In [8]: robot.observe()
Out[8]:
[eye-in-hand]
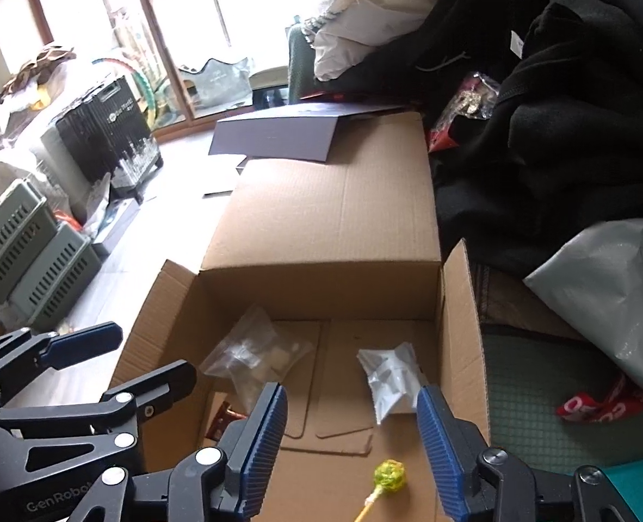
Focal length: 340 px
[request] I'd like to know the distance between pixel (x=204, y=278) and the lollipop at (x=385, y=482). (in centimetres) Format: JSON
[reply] {"value_cm": 25.0}
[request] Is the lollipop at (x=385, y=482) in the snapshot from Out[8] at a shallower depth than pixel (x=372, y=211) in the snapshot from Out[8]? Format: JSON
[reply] {"value": true}
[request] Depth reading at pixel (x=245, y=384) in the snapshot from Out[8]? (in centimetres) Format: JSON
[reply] {"value_cm": 29.7}
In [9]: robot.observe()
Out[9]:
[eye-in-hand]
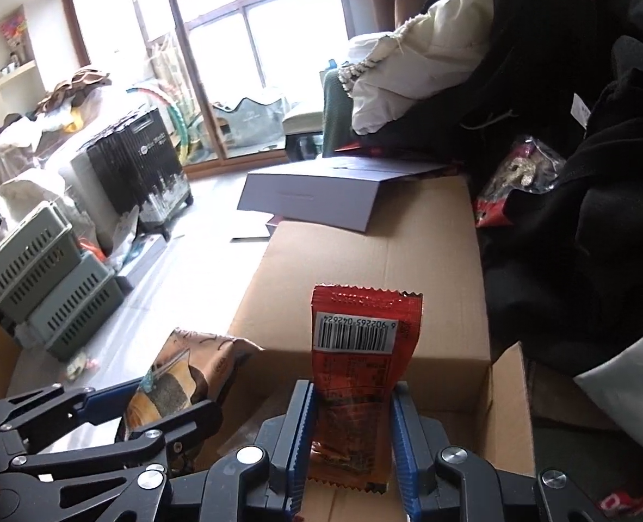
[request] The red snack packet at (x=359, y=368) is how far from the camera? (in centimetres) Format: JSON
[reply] {"value_cm": 10.7}
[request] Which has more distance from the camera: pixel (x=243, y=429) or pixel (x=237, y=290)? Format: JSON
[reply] {"value": "pixel (x=237, y=290)"}
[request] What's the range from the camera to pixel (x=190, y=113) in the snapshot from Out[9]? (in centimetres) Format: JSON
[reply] {"value_cm": 249.6}
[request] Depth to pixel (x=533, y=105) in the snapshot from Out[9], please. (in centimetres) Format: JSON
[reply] {"value_cm": 29.7}
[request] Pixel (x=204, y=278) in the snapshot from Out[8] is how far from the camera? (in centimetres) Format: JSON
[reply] {"value_cm": 32.4}
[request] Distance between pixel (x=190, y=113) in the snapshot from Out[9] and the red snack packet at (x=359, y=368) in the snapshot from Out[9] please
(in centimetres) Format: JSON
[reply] {"value_cm": 294.5}
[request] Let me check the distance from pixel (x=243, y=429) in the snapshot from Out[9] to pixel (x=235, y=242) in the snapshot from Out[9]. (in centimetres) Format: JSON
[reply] {"value_cm": 118.9}
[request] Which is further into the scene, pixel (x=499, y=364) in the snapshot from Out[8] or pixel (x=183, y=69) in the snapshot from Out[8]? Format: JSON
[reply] {"value": "pixel (x=183, y=69) in the snapshot from Out[8]"}
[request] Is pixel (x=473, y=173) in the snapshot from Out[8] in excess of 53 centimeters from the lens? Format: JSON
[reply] {"value": false}
